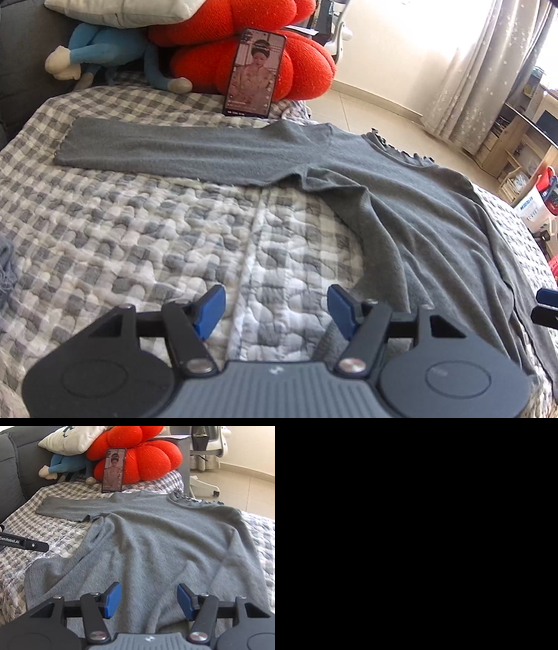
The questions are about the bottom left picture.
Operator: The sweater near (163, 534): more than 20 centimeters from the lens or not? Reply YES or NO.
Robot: YES
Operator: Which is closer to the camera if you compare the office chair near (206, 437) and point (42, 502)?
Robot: I'd say point (42, 502).
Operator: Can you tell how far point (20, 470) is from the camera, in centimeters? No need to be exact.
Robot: 64 centimeters or so.
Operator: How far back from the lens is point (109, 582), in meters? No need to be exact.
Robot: I'd say 0.25 meters.
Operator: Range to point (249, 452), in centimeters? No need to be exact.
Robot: I'd say 156 centimeters.
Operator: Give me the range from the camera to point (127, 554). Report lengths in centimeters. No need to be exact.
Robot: Point (127, 554) sits about 29 centimeters away.
